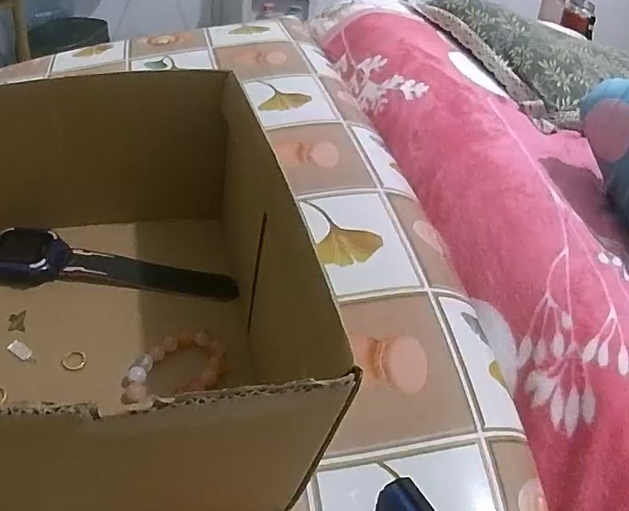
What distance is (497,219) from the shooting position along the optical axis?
0.406 metres

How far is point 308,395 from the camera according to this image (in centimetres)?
15.2

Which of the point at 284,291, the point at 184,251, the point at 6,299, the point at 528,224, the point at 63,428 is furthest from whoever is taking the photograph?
the point at 528,224

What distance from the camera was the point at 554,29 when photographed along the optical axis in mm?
695

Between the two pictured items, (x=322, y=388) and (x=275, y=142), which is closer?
(x=322, y=388)

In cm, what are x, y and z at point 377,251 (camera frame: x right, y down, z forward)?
(4.2, -0.4, 35.3)

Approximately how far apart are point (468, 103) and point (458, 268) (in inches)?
7.91

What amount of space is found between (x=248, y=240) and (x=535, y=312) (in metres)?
0.205

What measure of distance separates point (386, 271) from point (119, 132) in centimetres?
18.6

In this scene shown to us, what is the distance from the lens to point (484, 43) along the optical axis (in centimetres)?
61.6

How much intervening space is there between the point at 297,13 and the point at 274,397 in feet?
5.685

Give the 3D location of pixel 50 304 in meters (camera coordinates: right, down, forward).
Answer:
(-0.153, 0.026, 0.284)

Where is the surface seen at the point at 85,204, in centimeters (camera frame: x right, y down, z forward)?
(-14.8, -3.7, 32.9)

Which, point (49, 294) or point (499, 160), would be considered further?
point (499, 160)

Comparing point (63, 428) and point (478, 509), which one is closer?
point (63, 428)

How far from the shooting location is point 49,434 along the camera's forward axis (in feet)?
0.436

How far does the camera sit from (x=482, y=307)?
1.228 ft

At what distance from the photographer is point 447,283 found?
0.345 metres

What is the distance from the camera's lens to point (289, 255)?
21.4 cm

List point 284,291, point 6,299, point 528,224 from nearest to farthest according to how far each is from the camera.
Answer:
point 284,291 < point 6,299 < point 528,224

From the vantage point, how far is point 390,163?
1.446 ft

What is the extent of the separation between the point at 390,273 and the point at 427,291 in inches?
1.03

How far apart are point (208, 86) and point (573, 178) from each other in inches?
14.34
